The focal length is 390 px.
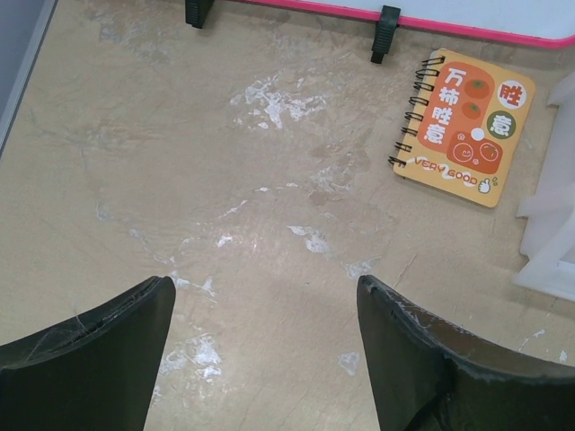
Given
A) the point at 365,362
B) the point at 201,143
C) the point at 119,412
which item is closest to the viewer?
the point at 119,412

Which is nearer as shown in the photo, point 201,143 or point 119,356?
point 119,356

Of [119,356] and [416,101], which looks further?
[416,101]

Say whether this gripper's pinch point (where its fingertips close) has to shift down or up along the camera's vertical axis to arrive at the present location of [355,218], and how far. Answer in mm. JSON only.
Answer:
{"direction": "up", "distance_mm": 24}

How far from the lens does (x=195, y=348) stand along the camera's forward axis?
30.0 centimetres

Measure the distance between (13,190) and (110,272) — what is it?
11.8 cm

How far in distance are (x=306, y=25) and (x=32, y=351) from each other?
31.6cm

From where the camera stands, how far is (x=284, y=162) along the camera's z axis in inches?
12.19

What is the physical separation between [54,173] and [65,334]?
0.968 feet

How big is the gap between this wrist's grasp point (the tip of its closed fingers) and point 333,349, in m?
0.166

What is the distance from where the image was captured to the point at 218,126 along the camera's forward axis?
31.9 centimetres

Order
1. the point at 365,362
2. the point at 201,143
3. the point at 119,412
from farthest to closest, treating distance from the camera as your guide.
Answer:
the point at 201,143 → the point at 365,362 → the point at 119,412

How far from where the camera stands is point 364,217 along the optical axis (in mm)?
299

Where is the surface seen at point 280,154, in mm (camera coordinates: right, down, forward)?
(-5, -49, 311)

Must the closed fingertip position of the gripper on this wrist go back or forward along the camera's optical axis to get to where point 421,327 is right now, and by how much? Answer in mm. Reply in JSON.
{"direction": "back", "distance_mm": 56}

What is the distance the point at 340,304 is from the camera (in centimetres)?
29.3

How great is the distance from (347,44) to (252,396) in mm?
289

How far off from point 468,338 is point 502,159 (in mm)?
237

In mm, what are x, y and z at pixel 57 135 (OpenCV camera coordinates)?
(-201, -70, 333)

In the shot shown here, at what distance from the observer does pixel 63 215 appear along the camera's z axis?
0.324 metres

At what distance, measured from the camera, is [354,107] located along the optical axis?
1.014ft

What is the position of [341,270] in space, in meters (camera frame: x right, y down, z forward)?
(0.041, 0.042, 0.296)

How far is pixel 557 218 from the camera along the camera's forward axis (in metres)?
0.232

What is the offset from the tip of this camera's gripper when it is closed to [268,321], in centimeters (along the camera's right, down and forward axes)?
(-0.6, 5.6, 14.9)

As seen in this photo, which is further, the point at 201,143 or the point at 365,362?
the point at 201,143

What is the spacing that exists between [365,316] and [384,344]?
0.082 feet

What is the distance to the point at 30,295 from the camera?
319mm
